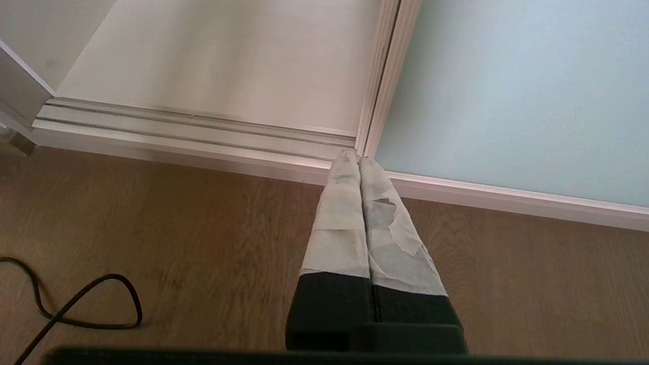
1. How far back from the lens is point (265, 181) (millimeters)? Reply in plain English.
Point (265, 181) appears at a camera distance of 730 millimeters.
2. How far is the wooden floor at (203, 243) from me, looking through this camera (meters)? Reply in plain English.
The camera is separated from the wooden floor at (203, 243) by 0.663 meters.
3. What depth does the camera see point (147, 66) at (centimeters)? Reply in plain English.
Point (147, 66) sits 76.2 centimeters from the camera.
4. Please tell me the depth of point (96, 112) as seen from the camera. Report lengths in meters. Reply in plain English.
The distance from the camera to point (96, 112) is 0.708 meters.
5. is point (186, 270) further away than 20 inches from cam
Yes
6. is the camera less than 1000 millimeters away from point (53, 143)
Yes
